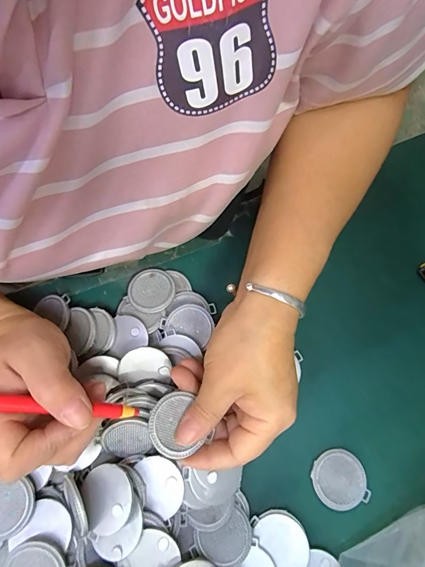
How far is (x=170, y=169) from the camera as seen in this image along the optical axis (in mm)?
205

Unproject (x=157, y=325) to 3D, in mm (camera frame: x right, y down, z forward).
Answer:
(-45, 34, 288)

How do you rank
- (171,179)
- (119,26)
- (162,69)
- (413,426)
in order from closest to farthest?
(119,26)
(162,69)
(171,179)
(413,426)

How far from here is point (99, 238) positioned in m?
0.23

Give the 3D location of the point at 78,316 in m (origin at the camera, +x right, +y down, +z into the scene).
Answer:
(-0.110, 0.027, 0.289)

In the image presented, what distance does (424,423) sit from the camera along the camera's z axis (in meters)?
0.28

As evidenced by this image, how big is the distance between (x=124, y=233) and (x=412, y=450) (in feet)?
0.91

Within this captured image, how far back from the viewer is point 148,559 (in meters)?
0.23

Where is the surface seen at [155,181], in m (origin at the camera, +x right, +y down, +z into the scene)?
(-0.034, -0.060, 0.209)

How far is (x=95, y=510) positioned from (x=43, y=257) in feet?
0.56

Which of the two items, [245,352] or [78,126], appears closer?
[78,126]

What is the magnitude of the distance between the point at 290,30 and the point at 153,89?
0.218 feet

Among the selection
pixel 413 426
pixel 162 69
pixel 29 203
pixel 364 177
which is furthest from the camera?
pixel 413 426

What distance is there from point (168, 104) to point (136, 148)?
0.03 metres

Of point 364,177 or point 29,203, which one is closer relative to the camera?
point 29,203

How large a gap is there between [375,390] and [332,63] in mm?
243

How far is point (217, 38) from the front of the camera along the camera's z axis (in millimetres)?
152

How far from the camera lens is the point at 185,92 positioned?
17.0cm

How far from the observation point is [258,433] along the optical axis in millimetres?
215

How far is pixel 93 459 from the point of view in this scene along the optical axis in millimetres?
254

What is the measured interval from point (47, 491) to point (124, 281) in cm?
16.9

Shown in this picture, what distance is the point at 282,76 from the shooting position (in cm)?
17.0
